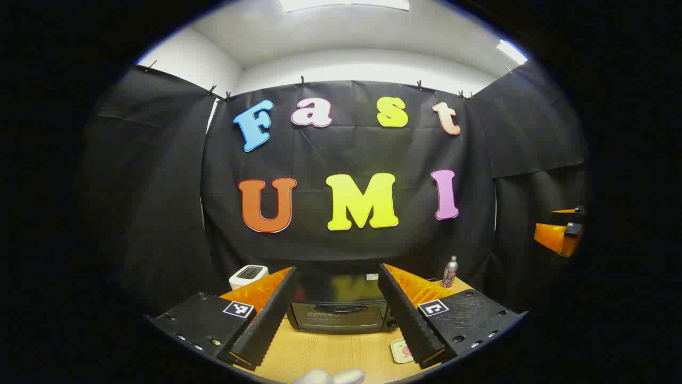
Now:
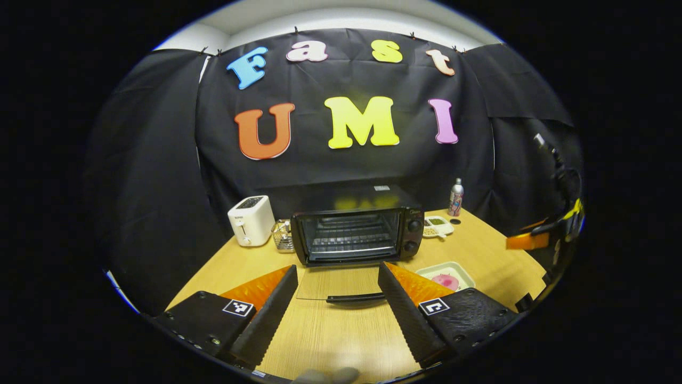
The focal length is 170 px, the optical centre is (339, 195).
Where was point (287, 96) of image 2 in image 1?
[290, 168]
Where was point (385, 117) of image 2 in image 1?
[386, 197]
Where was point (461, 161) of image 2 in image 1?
[460, 233]
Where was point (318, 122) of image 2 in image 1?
[319, 201]
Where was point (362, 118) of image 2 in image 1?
[362, 199]
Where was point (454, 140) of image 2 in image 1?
[454, 214]
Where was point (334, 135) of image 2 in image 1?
[334, 217]
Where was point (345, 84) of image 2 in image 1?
[348, 157]
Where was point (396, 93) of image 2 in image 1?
[399, 166]
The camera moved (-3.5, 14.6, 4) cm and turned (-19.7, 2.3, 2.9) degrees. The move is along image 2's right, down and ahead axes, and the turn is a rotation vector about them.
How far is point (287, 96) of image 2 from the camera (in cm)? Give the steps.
Match in image 1: (290, 168)
Lens distortion: too large to triangulate
Depth by eye ≈ 65.2 cm
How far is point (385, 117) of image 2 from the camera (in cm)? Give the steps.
Match in image 1: (386, 197)
Lens distortion: too large to triangulate
Depth by eye ≈ 71.5 cm
